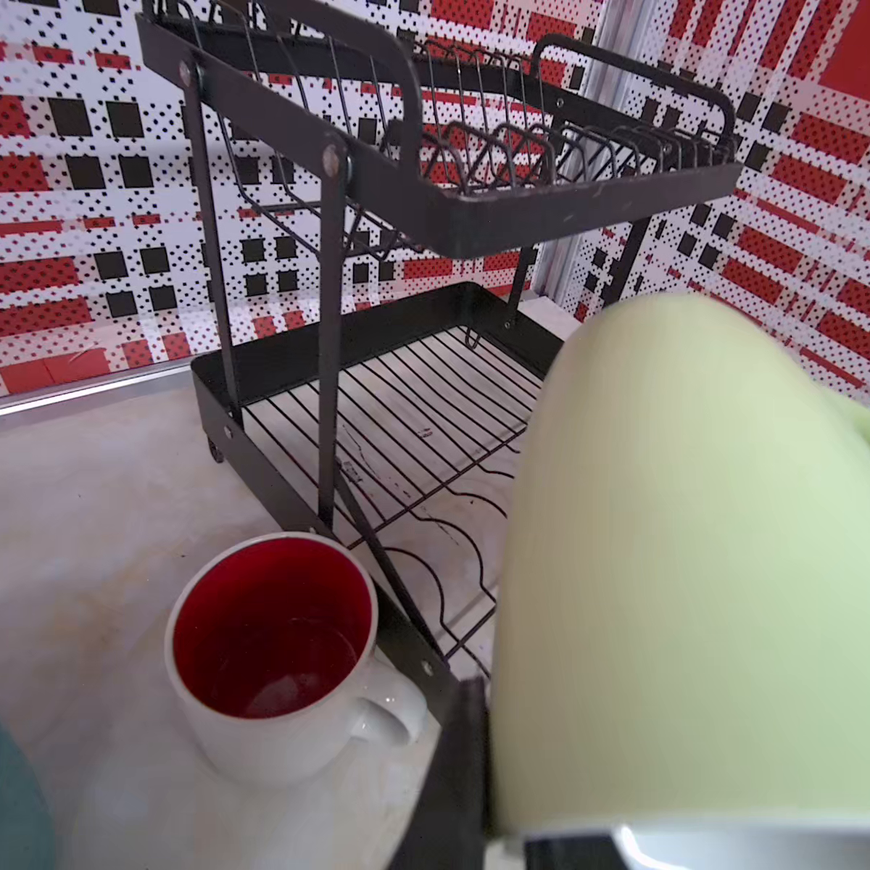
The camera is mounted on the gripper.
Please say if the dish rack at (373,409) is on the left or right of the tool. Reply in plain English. Horizontally, the dish rack at (373,409) is offset from the gripper to the left.
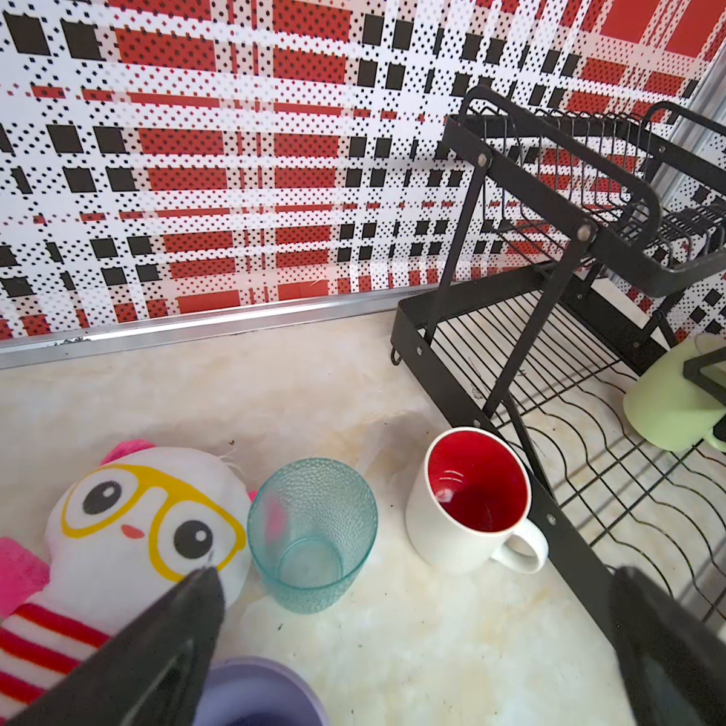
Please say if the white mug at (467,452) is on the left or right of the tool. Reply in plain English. Horizontally, the white mug at (467,452) is offset from the gripper to the right.
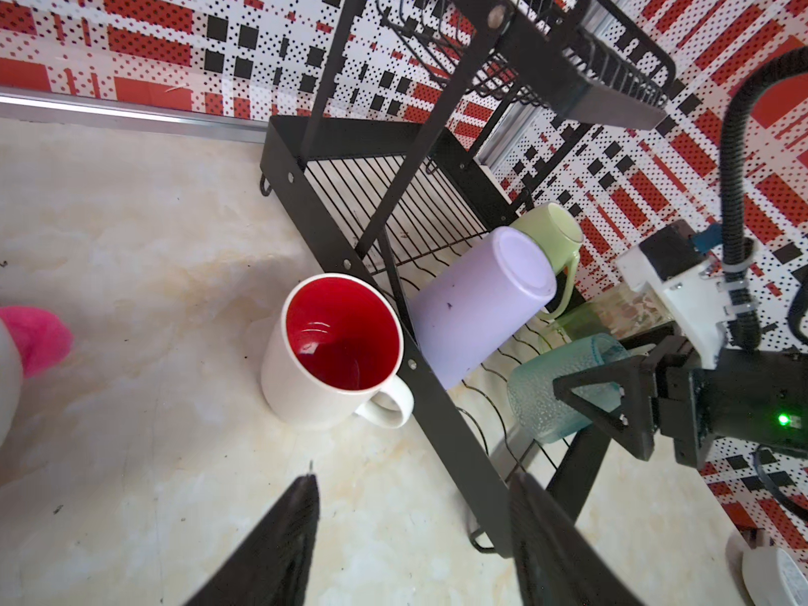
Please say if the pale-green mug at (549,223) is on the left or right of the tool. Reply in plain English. Horizontally, the pale-green mug at (549,223) is offset from the gripper to the right.
